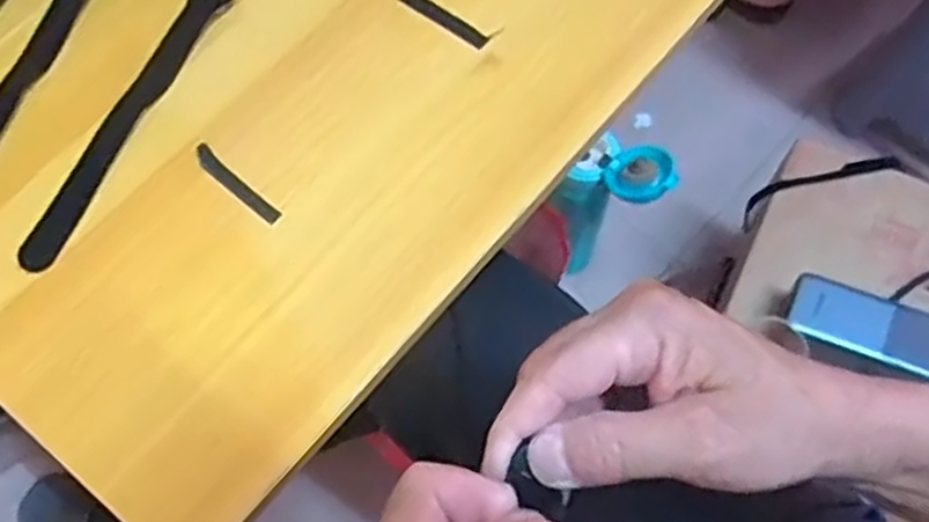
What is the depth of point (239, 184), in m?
0.458
